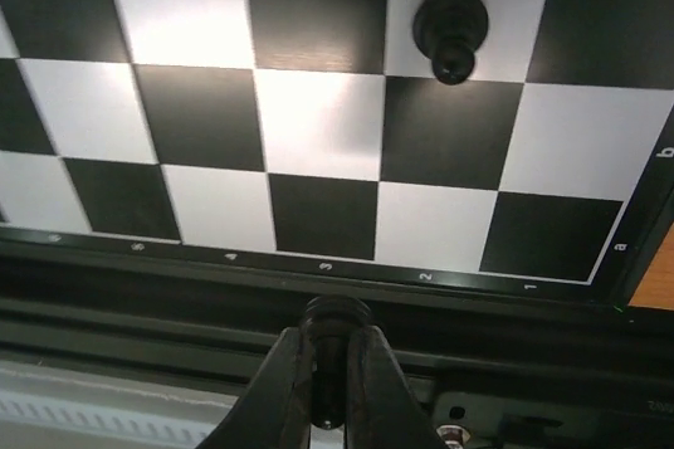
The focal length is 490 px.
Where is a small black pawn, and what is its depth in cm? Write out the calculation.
Location: (450, 20)
Opposite edges: (414, 18), (481, 44)
Apparent size = √((481 − 414)² + (44 − 18)²) = 72 px
Real size ≈ 1.5 cm
Distance = focal length × real size ÷ apparent size = 490 × 1.5 ÷ 72 = 10.2 cm
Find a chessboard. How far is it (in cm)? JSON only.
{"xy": [177, 71], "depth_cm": 12.3}
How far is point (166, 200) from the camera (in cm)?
15.2
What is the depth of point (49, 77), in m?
0.131
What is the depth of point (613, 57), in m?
0.105
